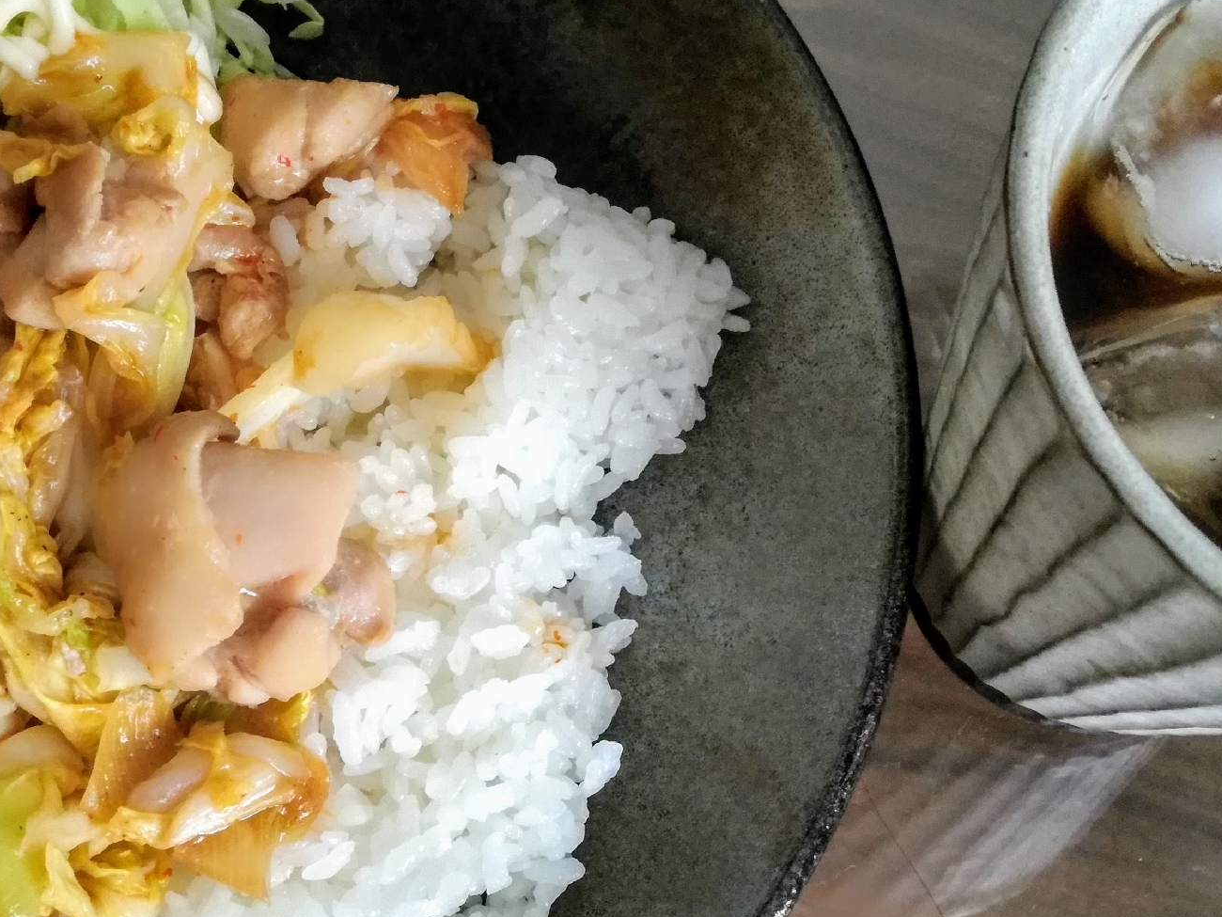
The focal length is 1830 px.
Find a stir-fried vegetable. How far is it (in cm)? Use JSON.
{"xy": [356, 352], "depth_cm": 25.2}
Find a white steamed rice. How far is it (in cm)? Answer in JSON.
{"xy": [446, 670], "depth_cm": 26.1}
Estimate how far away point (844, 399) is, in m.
0.24
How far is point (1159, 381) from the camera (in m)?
0.19
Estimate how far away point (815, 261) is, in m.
0.25
